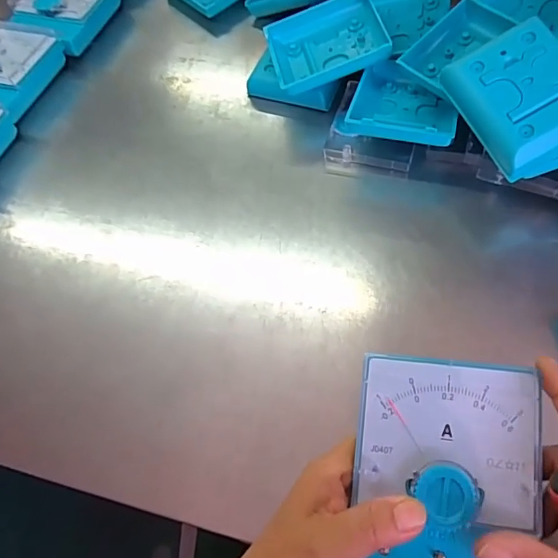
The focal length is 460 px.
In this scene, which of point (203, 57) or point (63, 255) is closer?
point (63, 255)

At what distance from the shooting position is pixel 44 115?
1.816ft

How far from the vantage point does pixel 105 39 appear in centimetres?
60.9

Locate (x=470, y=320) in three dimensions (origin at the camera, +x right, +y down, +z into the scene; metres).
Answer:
(0.154, 0.033, 0.354)

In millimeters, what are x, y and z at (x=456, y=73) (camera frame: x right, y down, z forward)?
(146, -168, 355)

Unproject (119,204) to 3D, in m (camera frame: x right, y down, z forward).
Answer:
(-0.149, -0.073, 0.467)

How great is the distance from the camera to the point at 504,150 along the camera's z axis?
33.6cm

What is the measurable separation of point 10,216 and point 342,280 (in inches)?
13.31

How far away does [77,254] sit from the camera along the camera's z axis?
45.0 centimetres

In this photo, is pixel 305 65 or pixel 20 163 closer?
pixel 305 65

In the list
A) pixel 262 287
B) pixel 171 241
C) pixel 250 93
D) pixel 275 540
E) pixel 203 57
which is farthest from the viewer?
pixel 203 57

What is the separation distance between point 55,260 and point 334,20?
14.21 inches

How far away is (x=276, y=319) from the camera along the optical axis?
1.258 feet

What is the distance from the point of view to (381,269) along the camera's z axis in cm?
38.2

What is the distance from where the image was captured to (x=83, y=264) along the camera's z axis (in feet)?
1.46

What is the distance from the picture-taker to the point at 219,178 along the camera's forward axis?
455 millimetres

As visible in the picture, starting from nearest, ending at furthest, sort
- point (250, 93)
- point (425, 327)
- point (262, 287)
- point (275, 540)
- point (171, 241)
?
1. point (275, 540)
2. point (425, 327)
3. point (262, 287)
4. point (171, 241)
5. point (250, 93)

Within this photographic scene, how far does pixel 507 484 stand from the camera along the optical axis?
23.8 cm

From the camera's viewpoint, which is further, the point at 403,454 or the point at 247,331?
the point at 247,331

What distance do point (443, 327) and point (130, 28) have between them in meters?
0.56

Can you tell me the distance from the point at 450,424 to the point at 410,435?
0.91 inches

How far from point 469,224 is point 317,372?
192 millimetres
